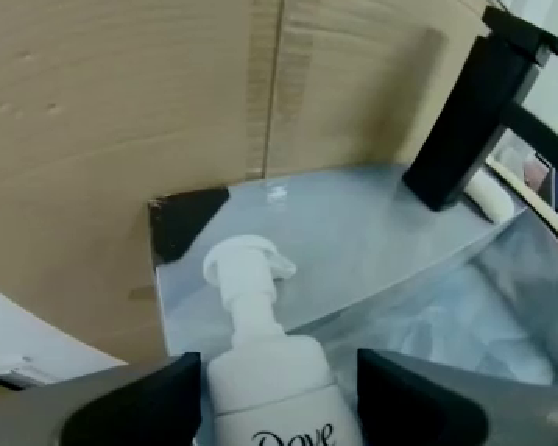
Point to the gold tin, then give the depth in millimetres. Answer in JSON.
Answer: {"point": null, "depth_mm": null}
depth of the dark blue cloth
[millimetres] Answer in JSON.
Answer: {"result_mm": null}
